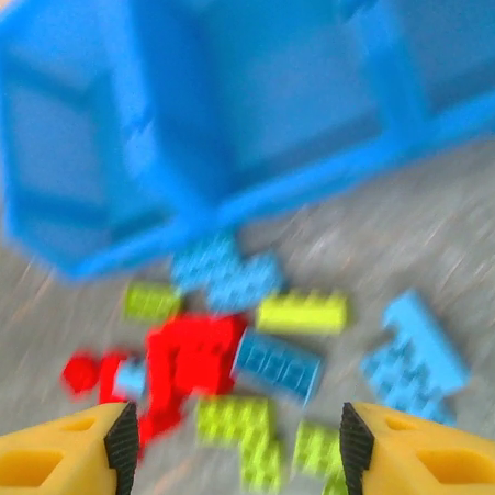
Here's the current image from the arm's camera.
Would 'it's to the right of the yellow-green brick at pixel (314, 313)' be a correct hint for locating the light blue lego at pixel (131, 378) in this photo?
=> No.
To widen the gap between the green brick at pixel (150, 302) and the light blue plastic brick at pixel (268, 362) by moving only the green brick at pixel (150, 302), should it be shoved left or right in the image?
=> Left.
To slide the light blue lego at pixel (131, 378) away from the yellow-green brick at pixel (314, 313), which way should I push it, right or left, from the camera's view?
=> Left.
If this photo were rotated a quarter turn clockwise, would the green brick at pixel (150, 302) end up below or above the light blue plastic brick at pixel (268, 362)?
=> Above.
